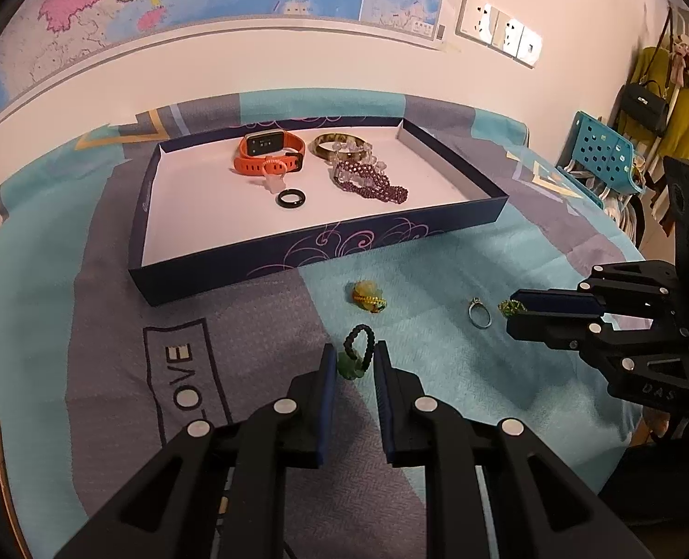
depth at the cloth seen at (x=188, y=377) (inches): 4.8
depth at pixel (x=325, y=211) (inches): 8.5
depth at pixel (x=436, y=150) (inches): 11.5
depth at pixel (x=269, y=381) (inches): 5.1
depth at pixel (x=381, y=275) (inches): 7.2
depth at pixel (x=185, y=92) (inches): 10.5
